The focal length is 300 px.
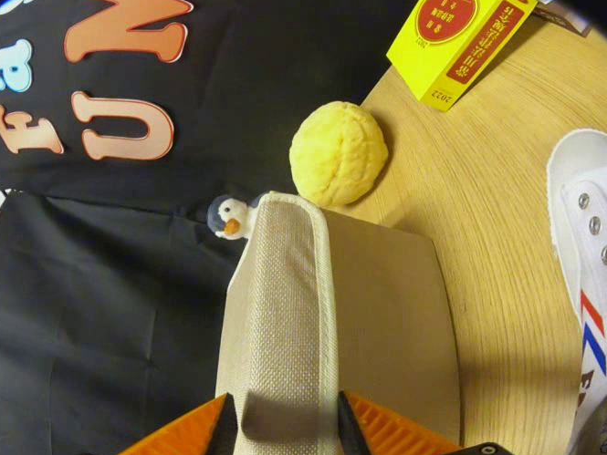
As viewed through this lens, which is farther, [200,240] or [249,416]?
[200,240]

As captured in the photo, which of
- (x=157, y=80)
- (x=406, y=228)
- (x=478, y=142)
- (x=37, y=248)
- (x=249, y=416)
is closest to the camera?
(x=249, y=416)

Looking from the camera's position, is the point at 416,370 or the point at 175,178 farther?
the point at 175,178

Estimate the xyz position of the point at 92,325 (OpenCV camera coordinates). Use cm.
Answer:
(-74.8, 36.6, 81.4)

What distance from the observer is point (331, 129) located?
1.219 ft

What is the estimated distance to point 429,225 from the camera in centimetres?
30.1

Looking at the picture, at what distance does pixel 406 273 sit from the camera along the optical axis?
246 mm

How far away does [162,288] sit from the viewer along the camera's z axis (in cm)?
96.4

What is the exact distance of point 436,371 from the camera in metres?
0.198

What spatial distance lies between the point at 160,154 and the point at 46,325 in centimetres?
83.2

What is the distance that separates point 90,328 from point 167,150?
74.8cm

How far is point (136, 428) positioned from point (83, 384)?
10.16 inches

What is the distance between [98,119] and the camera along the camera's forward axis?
25.86 inches

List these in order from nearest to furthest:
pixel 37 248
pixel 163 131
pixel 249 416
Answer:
pixel 249 416 < pixel 163 131 < pixel 37 248

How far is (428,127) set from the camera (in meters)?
0.329

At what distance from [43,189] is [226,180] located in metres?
0.902

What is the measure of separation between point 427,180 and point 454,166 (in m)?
0.043

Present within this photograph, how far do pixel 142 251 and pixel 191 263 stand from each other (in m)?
0.202

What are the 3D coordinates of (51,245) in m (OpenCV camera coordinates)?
(-1.025, 0.032, 0.910)

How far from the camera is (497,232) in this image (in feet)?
0.699

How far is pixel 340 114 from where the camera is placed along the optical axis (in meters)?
0.376

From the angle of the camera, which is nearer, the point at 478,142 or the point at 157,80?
the point at 478,142

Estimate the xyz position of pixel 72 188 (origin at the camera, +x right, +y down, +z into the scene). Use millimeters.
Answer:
(-925, -233, 953)
